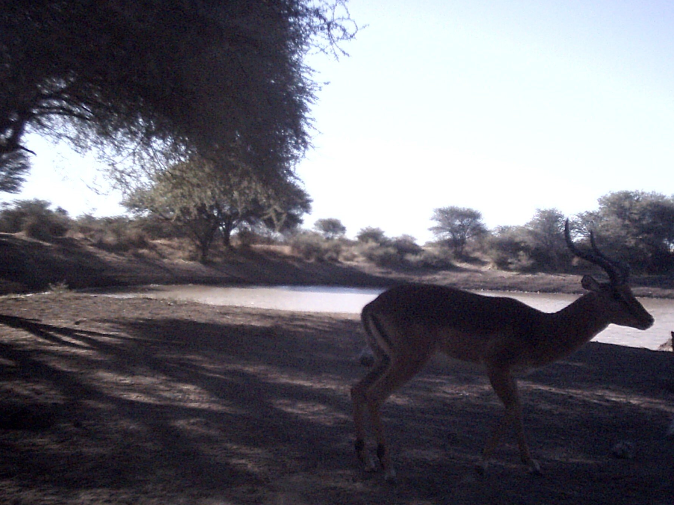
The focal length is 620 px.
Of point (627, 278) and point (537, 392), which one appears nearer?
point (627, 278)

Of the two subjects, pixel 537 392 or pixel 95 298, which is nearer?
pixel 537 392

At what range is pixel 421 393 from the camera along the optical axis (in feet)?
25.8

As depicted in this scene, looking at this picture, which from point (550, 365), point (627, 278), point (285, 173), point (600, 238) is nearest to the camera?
point (627, 278)

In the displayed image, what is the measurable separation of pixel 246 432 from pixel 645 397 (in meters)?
5.54

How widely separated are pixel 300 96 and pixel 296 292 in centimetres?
984

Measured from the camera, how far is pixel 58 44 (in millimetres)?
10034

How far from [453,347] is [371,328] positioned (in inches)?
29.2

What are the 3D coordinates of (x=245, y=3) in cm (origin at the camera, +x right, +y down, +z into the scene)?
(-169, -455, 1146)

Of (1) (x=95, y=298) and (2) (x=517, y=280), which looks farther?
(2) (x=517, y=280)

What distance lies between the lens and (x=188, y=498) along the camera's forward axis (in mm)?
4170

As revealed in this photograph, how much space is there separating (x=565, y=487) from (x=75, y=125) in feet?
37.8

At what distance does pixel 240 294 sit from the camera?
72.4 ft

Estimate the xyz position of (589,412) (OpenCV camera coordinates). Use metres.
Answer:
(2.94, 1.87, 7.36)

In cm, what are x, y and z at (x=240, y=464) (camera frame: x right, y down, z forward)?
(-76, 167, 487)

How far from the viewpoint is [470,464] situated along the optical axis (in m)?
5.24

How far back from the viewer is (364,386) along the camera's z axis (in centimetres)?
546

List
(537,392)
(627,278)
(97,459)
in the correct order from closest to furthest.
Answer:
(97,459) → (627,278) → (537,392)

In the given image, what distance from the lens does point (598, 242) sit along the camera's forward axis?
1720cm

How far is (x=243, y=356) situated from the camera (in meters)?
9.49

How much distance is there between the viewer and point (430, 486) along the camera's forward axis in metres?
4.71

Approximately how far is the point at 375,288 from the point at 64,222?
65.1ft

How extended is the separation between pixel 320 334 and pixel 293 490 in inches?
316
